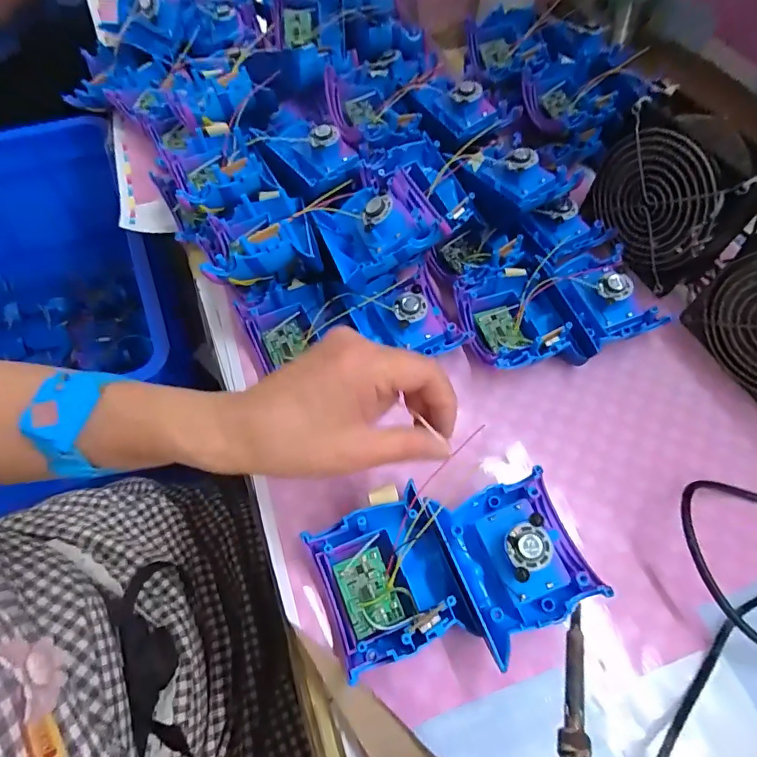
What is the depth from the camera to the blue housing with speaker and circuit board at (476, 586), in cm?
28.4
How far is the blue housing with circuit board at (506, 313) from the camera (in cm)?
38.0
